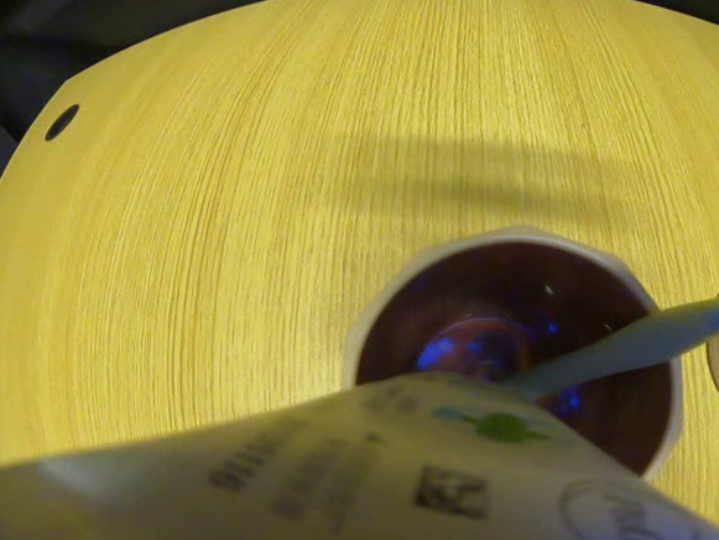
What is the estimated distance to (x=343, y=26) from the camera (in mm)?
334

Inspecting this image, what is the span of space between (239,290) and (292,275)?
1.60 inches

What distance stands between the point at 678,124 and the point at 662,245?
0.497ft

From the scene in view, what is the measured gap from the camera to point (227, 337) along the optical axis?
254 mm

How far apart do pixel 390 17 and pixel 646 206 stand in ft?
1.03

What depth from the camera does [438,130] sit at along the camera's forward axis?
0.878 ft

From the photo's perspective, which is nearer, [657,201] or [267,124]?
[657,201]

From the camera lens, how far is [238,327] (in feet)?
0.83

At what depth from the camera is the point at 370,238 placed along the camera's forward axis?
0.827ft

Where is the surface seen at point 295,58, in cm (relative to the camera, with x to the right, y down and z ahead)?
(-8.1, -22.5, 33.0)

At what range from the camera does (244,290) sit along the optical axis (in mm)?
260

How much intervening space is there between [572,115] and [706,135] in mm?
144

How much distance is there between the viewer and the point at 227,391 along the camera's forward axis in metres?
0.24

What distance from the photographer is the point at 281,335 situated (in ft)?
0.81

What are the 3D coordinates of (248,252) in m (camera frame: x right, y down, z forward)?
(-0.078, -0.015, 0.268)

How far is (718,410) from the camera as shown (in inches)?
6.57

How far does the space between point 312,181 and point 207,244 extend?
0.301ft

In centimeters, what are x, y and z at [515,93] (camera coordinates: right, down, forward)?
(10.7, -16.0, 26.5)

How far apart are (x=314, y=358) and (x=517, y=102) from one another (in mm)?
251
